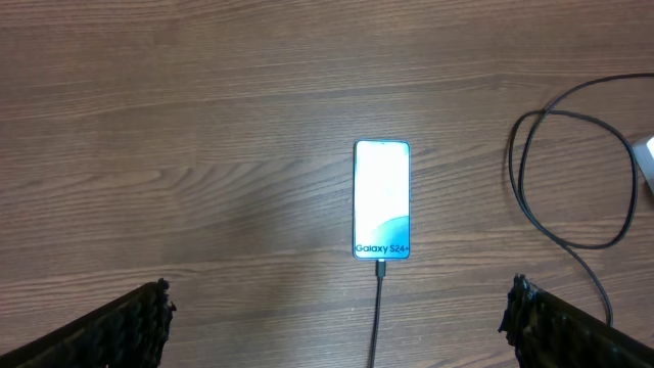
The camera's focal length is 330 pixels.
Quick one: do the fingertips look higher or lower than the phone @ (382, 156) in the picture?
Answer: Lower.
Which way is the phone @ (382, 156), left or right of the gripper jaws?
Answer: Right.
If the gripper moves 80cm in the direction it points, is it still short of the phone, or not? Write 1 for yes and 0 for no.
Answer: 0
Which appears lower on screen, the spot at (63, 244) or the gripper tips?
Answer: The gripper tips.
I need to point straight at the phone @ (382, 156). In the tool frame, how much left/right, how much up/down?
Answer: Right by 7.4cm / down by 9.2cm.
